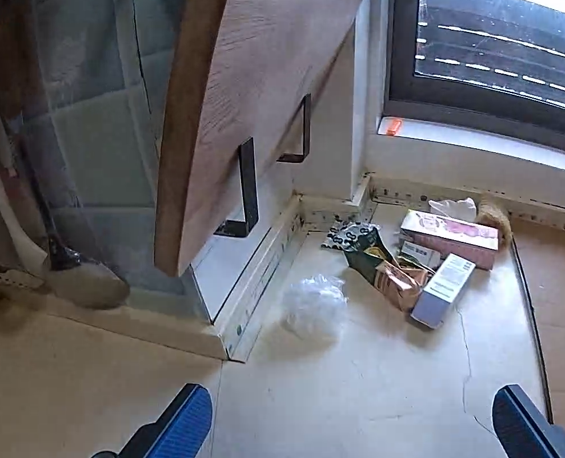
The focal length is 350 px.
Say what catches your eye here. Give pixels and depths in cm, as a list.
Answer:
- small white-and-lilac carton (443,291): 32.9 cm
- pink tissue box (450,239): 39.7 cm
- crumpled white plastic bag (314,304): 33.1 cm

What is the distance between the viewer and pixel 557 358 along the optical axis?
0.864 ft

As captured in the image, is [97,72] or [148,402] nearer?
[97,72]

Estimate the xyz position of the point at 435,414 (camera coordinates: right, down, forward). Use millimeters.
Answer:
(131, 161, 256)

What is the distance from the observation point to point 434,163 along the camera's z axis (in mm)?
506

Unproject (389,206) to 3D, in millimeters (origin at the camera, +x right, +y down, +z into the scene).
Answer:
(159, -36, 517)

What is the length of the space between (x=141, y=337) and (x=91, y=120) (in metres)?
0.243

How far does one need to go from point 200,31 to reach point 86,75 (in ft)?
0.387

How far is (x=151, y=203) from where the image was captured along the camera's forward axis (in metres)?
0.242

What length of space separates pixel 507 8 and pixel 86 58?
627mm

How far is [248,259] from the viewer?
399 millimetres

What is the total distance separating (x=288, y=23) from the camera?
198 millimetres

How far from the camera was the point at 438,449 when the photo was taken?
0.228 meters

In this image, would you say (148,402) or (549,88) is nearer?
(148,402)

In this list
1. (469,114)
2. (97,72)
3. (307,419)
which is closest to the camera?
(97,72)

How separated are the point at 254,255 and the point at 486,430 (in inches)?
12.12

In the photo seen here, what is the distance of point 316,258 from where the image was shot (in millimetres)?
438

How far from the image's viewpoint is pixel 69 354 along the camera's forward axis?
0.361 meters
